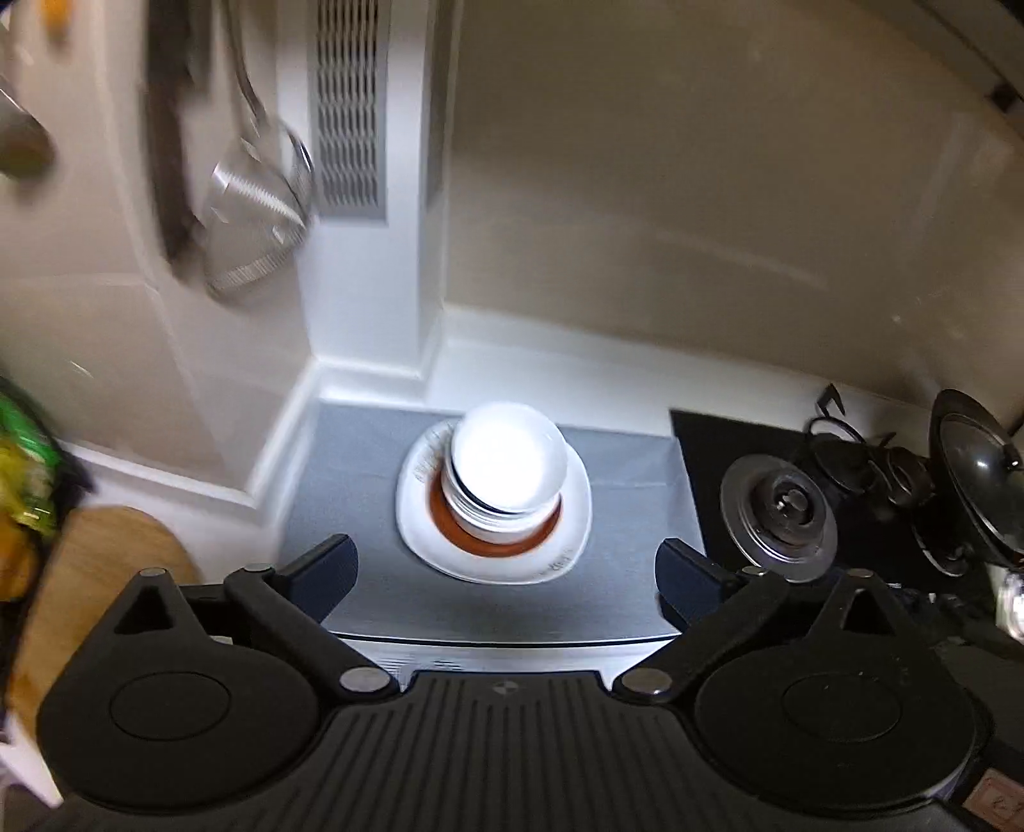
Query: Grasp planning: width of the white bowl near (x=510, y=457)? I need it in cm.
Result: Roughly 11.6 cm.
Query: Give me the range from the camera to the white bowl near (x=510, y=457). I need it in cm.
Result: Roughly 46.7 cm.
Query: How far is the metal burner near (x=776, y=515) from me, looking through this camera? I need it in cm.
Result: I'd say 54.1 cm.
